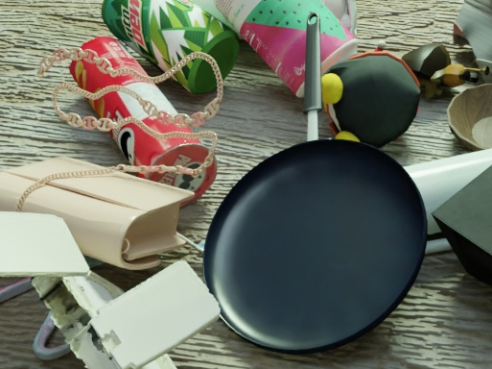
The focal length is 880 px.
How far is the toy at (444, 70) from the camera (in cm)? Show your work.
Edge pixels: (421, 94), (488, 68)
Actual span across the view ≈ 7.8 cm
Span in pixels = √((488 - 421)² + (94 - 68)²) = 72 px
Distance = focal length · actual span / span in pixels = 880 · 7.8 / 72 = 95.3 cm
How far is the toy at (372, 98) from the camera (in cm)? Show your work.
Edge pixels: (377, 49), (377, 147)
Actual span across the view ≈ 10.1 cm
Span in pixels = 147 - 49 = 98 px
Distance = focal length · actual span / span in pixels = 880 · 10.1 / 98 = 90.7 cm
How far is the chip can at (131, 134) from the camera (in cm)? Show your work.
Edge pixels: (80, 45), (205, 193)
Actual span across the view ≈ 19.7 cm
Span in pixels = √((205 - 80)² + (193 - 45)²) = 194 px
Distance = focal length · actual span / span in pixels = 880 · 19.7 / 194 = 89.4 cm
